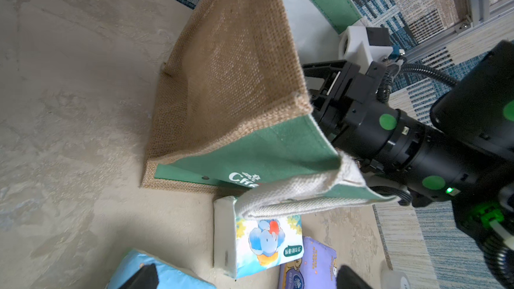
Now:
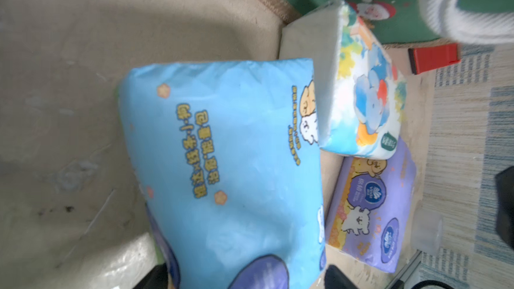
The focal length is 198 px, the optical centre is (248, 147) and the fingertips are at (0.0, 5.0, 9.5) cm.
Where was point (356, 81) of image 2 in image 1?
[249, 235]
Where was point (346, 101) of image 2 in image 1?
[244, 249]
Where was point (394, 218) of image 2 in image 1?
out of view
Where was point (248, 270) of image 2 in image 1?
out of view
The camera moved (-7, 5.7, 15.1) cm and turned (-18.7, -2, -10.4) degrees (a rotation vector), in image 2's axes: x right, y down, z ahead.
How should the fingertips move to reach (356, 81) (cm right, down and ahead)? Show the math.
Match in image 1: (249, 235)
Lens distortion: small
Corrected for the turn = (249, 235) rotated by (18.7, 2, 10.4) degrees = (247, 165)
Parallax in x = 247 - 356 = -109 px
Pixels from centre = 247 - 248 = -1 px
Depth = (focal length * move right - pixels from centre * move ahead) / parallax = (198 * (-7) - (-1) * 15.1) / (-109) = (-1386 - (-15.1)) / (-109) = -1370.9 / (-109) = 12.6 cm
Right of the camera: about 6.9 cm
Down from the camera: about -4.0 cm
Offset = (right, down, depth) - fingertips = (6.9, -4.0, 12.6) - (0.0, 5.0, 9.5) = (6.9, -9.0, 3.1) cm
Would the fingertips close on that exact spot? no
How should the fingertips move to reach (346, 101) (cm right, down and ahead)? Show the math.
Match in image 1: (244, 249)
Lens distortion: small
Corrected for the turn = (244, 249) rotated by (18.7, 2, 10.4) degrees = (240, 176)
Parallax in x = 240 - 346 = -106 px
Pixels from centre = 240 - 248 = -8 px
Depth = (focal length * move right - pixels from centre * move ahead) / parallax = (198 * (-7) - (-8) * 15.1) / (-106) = (-1386 - (-120.8)) / (-106) = -1265.2 / (-106) = 11.9 cm
Right of the camera: about 6.0 cm
Down from the camera: about -2.6 cm
Offset = (right, down, depth) - fingertips = (6.0, -2.6, 11.9) - (0.0, 5.0, 9.5) = (6.0, -7.6, 2.4) cm
Would the fingertips close on that exact spot? no
